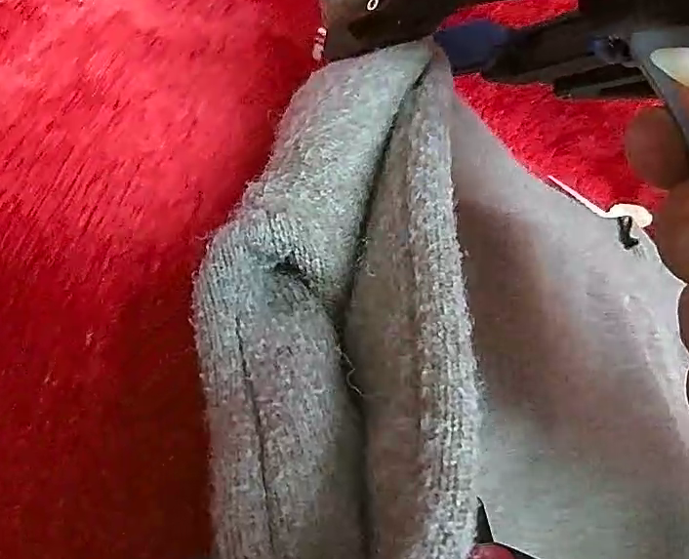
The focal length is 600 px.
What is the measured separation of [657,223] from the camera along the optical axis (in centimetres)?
10.9

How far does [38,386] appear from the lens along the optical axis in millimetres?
125

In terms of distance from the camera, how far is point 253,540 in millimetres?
74

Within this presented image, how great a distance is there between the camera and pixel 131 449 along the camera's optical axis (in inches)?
4.99

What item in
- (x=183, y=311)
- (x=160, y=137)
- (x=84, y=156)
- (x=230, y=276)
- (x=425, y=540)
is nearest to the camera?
(x=425, y=540)

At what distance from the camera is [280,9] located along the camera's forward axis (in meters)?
0.34

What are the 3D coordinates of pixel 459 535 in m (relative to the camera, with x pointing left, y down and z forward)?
(-0.015, 0.033, 0.072)

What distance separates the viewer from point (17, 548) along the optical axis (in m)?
0.10

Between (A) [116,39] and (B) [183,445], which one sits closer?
(B) [183,445]

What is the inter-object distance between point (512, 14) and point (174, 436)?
0.954ft

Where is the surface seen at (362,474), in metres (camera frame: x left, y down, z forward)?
(-0.003, 0.030, 0.088)

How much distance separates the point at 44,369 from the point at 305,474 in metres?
0.08

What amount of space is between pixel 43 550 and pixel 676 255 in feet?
0.45

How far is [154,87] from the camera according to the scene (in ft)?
0.74

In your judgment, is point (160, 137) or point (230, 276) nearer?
point (230, 276)

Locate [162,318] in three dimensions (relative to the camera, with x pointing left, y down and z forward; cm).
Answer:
(4.8, 1.0, 15.4)

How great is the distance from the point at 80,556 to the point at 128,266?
8.1 cm

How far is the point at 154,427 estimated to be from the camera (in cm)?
13.3

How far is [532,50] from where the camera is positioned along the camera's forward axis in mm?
178

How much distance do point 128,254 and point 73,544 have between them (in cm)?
8.3

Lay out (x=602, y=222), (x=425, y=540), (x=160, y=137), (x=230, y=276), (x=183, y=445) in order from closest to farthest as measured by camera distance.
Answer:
(x=425, y=540)
(x=230, y=276)
(x=183, y=445)
(x=160, y=137)
(x=602, y=222)

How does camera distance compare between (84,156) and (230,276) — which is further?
(84,156)

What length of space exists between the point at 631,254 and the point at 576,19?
22.5 cm
